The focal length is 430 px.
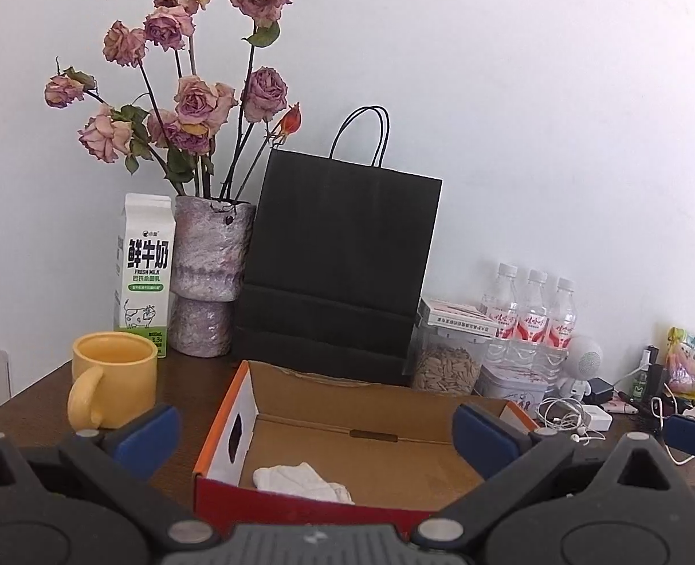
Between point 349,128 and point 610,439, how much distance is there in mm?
680

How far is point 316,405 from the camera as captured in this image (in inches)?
18.96

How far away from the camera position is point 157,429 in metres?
0.11

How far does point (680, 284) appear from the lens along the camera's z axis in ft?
2.45

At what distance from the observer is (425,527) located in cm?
5.9

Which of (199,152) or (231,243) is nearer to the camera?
(199,152)

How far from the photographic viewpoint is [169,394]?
487mm

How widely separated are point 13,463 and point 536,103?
841 millimetres

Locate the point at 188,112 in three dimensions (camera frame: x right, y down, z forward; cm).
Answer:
(-19.4, -21.3, 47.6)

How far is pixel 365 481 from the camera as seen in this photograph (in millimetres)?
398

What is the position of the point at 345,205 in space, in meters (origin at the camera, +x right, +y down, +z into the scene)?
(-0.002, -0.110, 0.606)

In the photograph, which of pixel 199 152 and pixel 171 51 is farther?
pixel 171 51

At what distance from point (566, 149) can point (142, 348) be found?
76.7cm

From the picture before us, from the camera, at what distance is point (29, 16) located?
61.9 centimetres

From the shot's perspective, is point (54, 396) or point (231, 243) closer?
point (54, 396)

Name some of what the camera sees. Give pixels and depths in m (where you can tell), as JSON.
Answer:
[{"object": "yellow mug", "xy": [113, 386], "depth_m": 0.366}, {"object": "crumpled white tissue", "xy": [301, 483], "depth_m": 0.355}, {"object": "seed jar", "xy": [446, 368], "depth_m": 0.626}, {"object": "black paper bag", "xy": [336, 267], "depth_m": 0.614}, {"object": "milk carton", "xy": [145, 271], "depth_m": 0.548}, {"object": "open cardboard box", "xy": [233, 423]}]

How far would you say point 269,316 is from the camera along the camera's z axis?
24.47 inches

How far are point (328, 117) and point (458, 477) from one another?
0.58m
